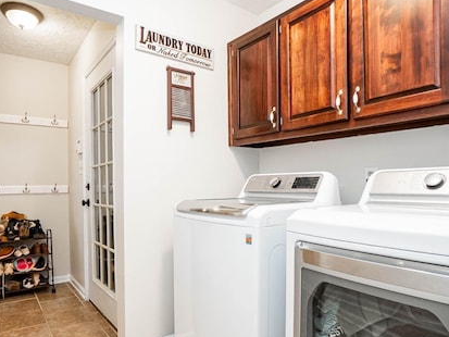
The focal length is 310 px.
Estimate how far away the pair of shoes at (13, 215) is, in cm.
317.2
